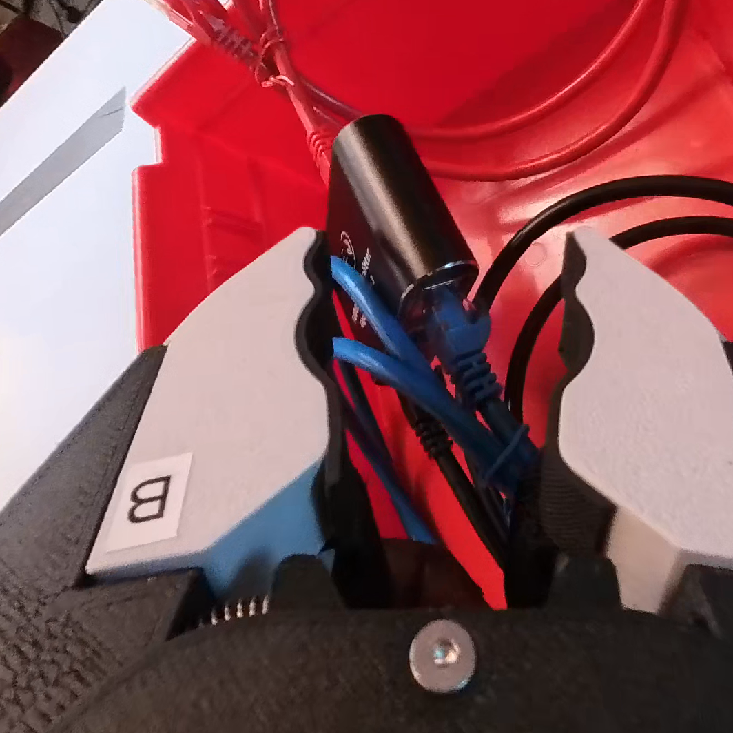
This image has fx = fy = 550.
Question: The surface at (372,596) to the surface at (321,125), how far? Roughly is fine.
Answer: 15 centimetres

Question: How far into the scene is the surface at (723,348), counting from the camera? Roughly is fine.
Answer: 8 centimetres

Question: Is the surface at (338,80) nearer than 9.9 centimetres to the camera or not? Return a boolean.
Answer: false

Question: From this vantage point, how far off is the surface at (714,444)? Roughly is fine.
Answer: 7 centimetres

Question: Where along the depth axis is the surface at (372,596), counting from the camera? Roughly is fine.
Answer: 16 centimetres

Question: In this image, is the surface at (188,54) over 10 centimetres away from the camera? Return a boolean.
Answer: true

